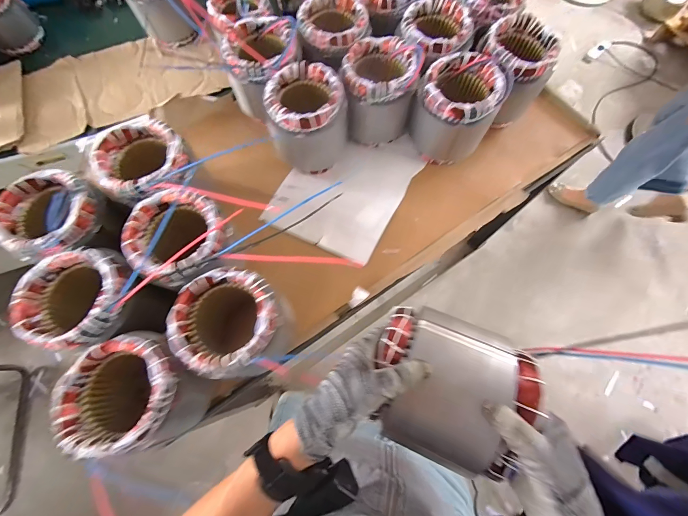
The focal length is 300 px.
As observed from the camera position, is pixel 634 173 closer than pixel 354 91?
No

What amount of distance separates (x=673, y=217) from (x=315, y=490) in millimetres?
1819

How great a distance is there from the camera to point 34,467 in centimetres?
111.0

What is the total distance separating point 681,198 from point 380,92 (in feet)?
4.992

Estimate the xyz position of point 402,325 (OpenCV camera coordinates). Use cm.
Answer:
(6.5, 7.4, 33.4)

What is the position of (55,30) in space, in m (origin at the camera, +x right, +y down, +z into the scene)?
(-0.880, -0.694, 0.924)

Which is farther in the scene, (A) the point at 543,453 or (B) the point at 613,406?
(B) the point at 613,406

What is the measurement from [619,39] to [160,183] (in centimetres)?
261.1

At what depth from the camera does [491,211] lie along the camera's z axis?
61.7 cm

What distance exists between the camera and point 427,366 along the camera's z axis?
0.285m

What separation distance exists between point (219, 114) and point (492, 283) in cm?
121.5

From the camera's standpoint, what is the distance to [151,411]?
0.375 m

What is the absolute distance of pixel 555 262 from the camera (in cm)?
139.6

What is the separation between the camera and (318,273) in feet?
2.021

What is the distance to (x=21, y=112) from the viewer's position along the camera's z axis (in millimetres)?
802

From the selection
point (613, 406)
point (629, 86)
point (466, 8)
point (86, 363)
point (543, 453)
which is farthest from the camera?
point (629, 86)

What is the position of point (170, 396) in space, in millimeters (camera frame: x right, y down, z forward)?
(-224, 178, 391)

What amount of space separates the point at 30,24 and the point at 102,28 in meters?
0.181

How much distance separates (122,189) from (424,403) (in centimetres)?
53.7

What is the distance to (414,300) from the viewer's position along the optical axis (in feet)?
4.622

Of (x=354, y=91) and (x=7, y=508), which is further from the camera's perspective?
(x=7, y=508)

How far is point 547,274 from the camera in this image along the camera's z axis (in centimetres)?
141.6

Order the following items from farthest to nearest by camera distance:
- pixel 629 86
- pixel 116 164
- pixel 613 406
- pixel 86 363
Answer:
pixel 629 86, pixel 613 406, pixel 116 164, pixel 86 363
